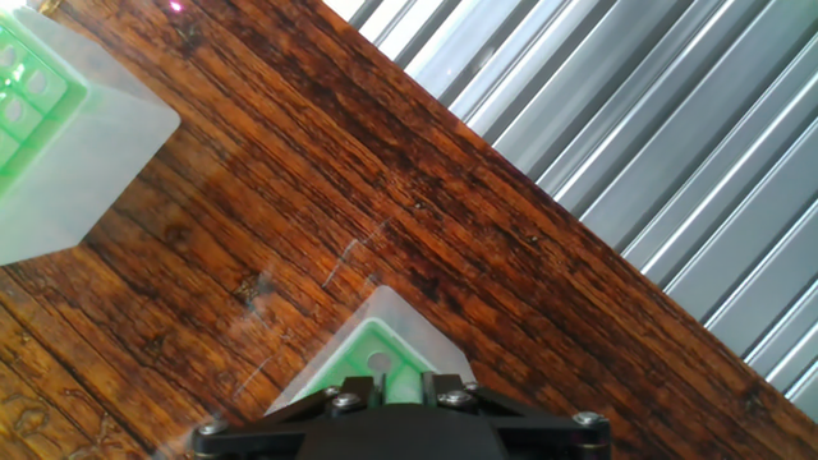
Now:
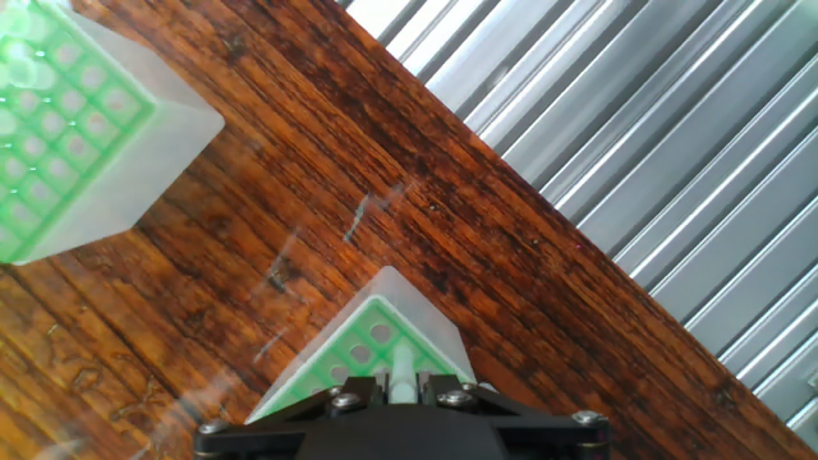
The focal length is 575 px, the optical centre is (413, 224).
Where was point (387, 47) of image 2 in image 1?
[360, 30]
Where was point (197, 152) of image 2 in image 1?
[150, 155]
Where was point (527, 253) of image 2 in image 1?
[525, 252]
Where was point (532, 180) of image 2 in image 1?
[526, 171]
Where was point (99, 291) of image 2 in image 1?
[42, 319]
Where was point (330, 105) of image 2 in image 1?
[299, 96]
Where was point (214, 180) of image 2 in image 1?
[170, 186]
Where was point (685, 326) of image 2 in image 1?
[705, 326]
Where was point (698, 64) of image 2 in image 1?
[700, 36]
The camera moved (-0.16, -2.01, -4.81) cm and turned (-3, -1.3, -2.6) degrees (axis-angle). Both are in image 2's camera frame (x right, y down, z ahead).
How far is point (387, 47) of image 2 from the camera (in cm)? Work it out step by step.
In image 1: (360, 30)
Lens distortion: small
Corrected for the turn = (360, 30) rotated by (3, 1.3, 2.6) degrees = (382, -6)
Parallax in y = -6 - 47 = -53 px
Pixels from centre = -6 - 224 = -230 px
Depth = (focal length × move down - pixels from centre × move ahead) / parallax = (575 × (-2.01) - (-230) × (-4.81)) / (-53) = (-1155.75 - 1106.3) / (-53) = -2262.05 / (-53) = 42.7 cm
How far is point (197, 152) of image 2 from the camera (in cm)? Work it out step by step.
In image 1: (150, 155)
Lens distortion: small
Corrected for the turn = (150, 155) rotated by (3, 1.3, 2.6) degrees = (168, 114)
Parallax in y = 114 - 152 = -38 px
Pixels from centre = 114 - 224 = -110 px
Depth = (focal length × move down - pixels from centre × move ahead) / parallax = (575 × (-2.01) - (-110) × (-4.81)) / (-38) = (-1155.75 - 529.1) / (-38) = -1684.85 / (-38) = 44.3 cm
